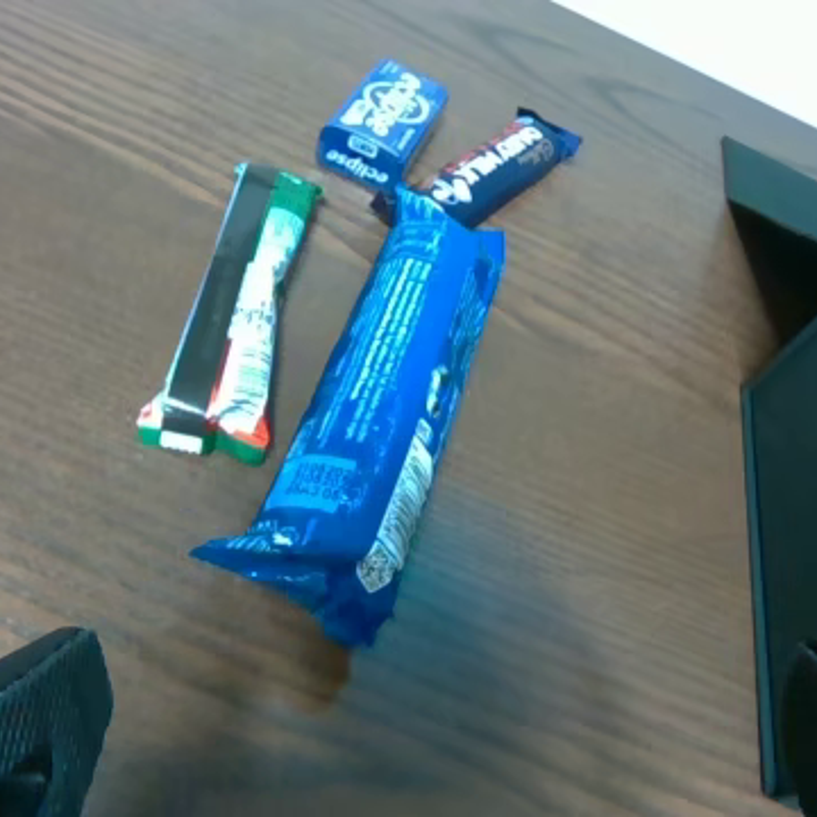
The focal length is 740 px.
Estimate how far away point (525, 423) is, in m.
0.287
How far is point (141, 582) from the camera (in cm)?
20.4
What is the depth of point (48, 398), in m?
0.226
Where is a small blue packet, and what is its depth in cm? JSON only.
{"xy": [371, 139], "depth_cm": 32.2}
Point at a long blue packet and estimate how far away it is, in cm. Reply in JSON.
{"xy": [325, 543], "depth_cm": 18.4}
